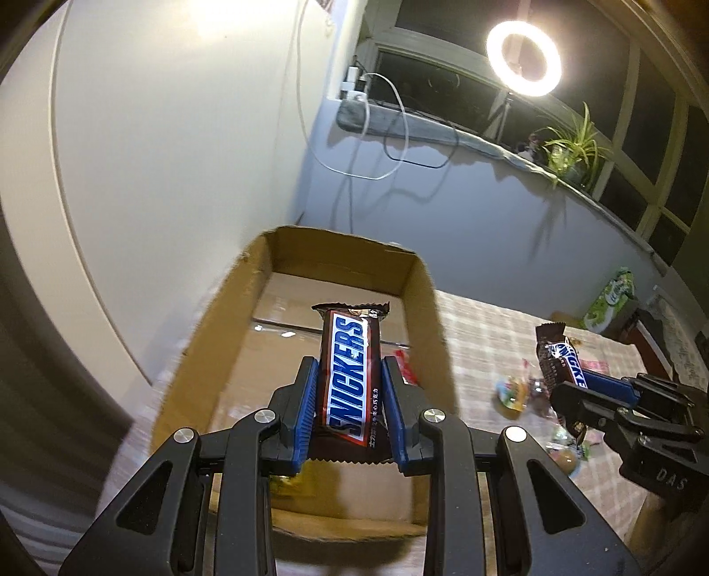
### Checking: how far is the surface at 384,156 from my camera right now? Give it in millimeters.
611

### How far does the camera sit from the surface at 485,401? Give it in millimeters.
232

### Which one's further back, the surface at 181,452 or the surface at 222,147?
surface at 222,147

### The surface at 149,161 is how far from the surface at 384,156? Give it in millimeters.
583

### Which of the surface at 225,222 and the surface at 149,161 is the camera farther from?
surface at 225,222

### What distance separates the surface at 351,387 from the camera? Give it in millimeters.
105

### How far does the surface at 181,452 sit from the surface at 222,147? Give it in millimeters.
276

